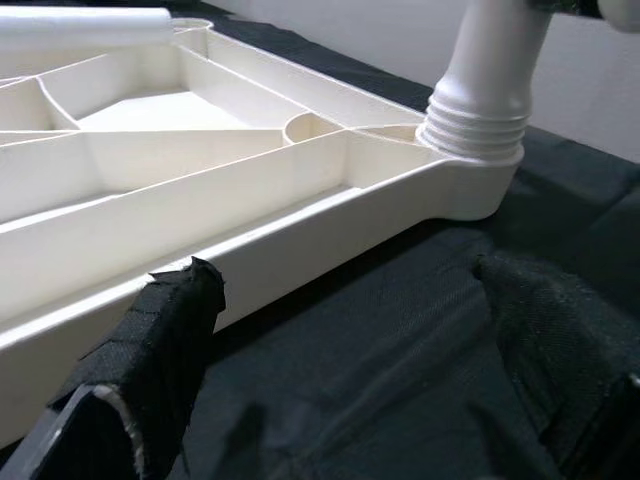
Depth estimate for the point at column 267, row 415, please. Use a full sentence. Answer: In this image, the depth of the point at column 267, row 415 is roughly 13.7 centimetres.
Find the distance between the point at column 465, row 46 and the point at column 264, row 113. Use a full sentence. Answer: Between the point at column 465, row 46 and the point at column 264, row 113, the distance is 15.1 centimetres.
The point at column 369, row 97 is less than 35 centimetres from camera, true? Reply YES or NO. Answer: YES.
